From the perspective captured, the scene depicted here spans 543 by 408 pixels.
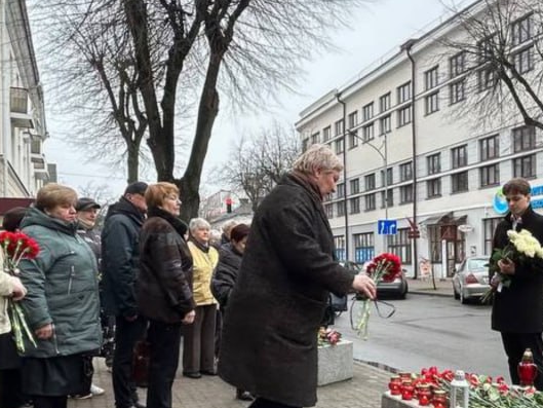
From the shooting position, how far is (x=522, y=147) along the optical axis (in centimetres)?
3419

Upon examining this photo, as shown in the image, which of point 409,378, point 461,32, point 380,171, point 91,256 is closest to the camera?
point 409,378

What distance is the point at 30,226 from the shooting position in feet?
16.8

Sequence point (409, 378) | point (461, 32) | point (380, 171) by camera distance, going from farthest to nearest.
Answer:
point (380, 171)
point (461, 32)
point (409, 378)

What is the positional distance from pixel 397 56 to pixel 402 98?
9.38 ft

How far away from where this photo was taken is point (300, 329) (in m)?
3.43

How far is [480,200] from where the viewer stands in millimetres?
37502

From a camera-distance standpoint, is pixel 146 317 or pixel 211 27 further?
pixel 211 27

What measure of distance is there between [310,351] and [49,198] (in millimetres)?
2589

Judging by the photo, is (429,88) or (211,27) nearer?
(211,27)

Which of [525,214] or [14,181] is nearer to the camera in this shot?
[525,214]

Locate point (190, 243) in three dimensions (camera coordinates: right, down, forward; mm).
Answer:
(-921, 473, 8268)

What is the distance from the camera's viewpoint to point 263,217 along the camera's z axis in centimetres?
349

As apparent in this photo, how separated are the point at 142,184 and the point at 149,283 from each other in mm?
1336

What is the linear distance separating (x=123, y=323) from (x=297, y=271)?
114 inches

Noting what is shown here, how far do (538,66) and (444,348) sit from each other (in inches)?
885

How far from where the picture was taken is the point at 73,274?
16.4ft

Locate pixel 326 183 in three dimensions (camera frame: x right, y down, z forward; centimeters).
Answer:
(30, -10, 370)

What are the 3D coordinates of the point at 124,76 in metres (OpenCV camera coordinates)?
(-3.15, -2.75, 16.05)

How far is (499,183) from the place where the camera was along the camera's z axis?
3539cm

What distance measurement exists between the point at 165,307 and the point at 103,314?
118 inches

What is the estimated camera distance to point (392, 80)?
49295mm

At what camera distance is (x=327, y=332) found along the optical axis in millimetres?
7772
